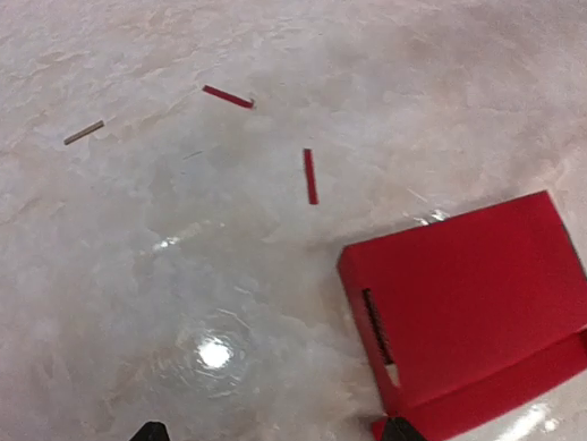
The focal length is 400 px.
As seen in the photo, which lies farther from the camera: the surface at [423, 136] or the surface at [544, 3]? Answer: The surface at [544, 3]
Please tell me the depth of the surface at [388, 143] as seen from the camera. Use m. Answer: Roughly 0.239 metres
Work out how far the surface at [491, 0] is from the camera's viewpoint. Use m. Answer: Roughly 0.321 metres
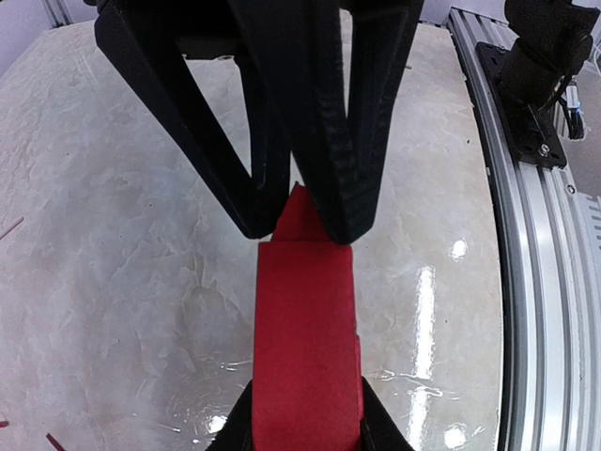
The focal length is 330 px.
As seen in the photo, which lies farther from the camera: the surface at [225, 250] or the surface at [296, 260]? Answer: The surface at [225, 250]
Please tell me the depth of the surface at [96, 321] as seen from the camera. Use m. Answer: Roughly 0.197 metres
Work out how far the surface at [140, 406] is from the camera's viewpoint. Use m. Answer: Roughly 0.174 metres
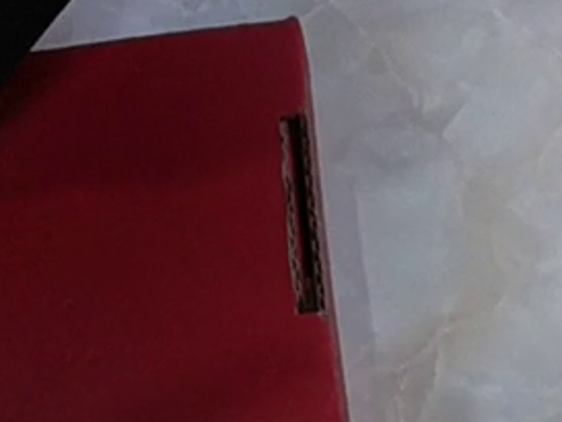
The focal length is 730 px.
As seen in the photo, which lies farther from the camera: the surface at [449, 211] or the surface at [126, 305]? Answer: The surface at [449, 211]
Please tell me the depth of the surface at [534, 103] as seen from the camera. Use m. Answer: Roughly 0.148 metres
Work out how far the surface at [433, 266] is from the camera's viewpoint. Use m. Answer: Roughly 0.135 metres
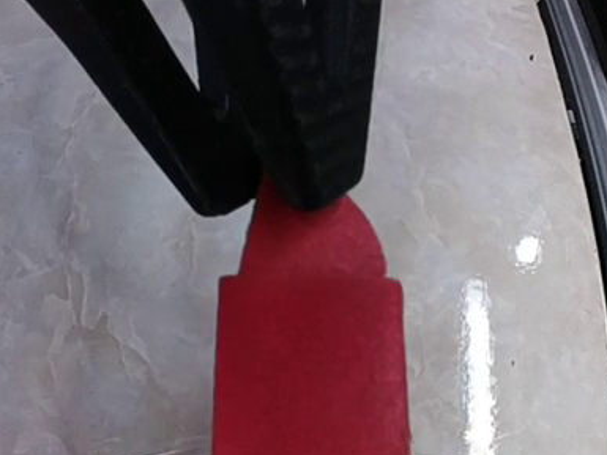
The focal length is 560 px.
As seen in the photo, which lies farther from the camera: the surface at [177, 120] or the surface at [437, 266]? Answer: The surface at [437, 266]
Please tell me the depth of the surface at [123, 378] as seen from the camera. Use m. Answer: Roughly 0.190 metres
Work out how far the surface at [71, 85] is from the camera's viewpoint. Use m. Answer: Roughly 0.252 metres
